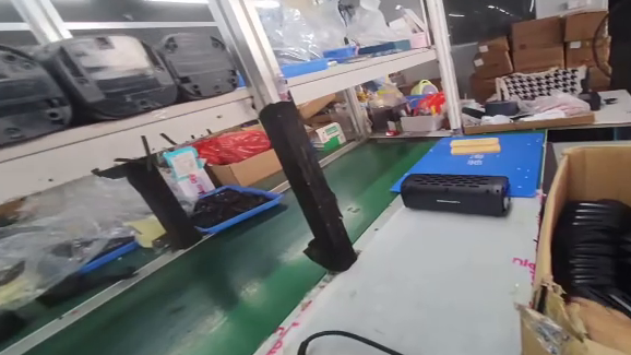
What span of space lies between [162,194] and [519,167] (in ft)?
3.02

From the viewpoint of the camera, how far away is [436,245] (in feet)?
2.11

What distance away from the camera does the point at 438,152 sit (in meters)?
1.11

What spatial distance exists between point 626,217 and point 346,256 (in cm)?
53.3

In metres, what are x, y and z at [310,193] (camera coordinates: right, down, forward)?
(-0.004, 0.032, 0.572)

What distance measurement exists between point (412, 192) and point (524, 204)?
0.808 ft

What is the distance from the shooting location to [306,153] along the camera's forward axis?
54.3cm

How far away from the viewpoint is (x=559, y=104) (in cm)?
115.1

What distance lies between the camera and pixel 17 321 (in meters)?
0.85

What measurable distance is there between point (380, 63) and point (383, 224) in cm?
51.2

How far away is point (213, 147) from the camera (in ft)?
4.50

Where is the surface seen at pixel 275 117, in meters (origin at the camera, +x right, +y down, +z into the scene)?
(-0.056, -0.116, 0.507)

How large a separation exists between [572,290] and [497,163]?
1.831ft

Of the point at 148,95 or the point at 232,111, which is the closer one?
the point at 148,95

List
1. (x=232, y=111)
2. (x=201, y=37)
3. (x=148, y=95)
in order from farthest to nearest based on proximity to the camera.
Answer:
(x=232, y=111) → (x=201, y=37) → (x=148, y=95)

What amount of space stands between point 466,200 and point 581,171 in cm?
24.3

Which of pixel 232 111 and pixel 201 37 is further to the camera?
pixel 232 111

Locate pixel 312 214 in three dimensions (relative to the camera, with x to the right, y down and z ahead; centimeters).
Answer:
(0.0, 8.0, 60.2)

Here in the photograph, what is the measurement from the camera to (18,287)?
0.98 meters

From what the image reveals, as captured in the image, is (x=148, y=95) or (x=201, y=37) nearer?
(x=148, y=95)

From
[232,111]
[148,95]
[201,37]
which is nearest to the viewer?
[148,95]

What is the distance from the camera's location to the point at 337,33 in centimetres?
92.1

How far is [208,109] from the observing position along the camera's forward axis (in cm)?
46.4
